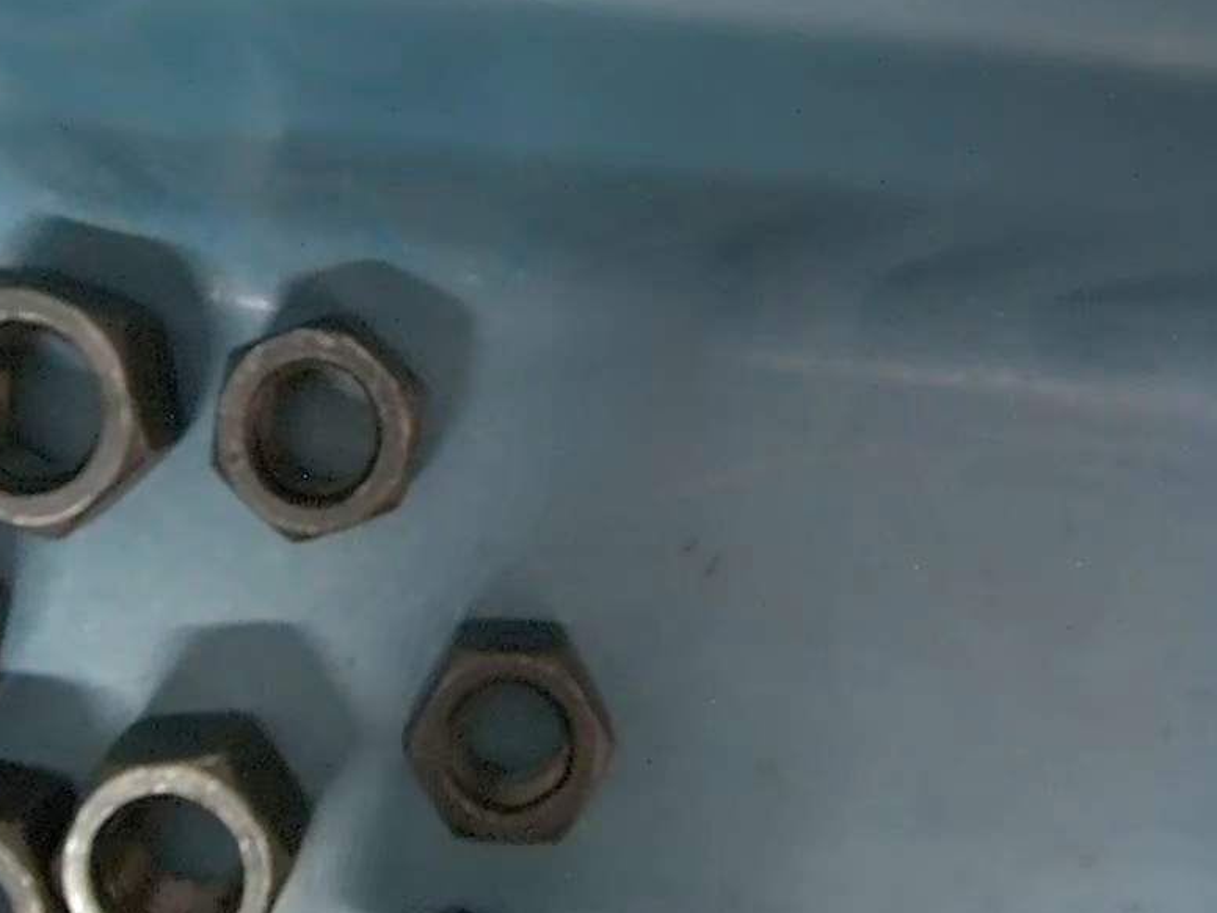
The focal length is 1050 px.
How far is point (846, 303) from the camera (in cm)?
10.0
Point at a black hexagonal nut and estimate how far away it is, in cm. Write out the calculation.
Pixel: (494, 805)
Edge pixels: (460, 833), (567, 638)
Size in the image = √((567 − 460)² + (833 − 638)²) = 222 px
True size ≈ 2.0 cm
Depth = focal length × true size ÷ size in the image = 1050 × 2.0 ÷ 222 = 9.5 cm
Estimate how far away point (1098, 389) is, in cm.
10.3
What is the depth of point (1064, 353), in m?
0.101
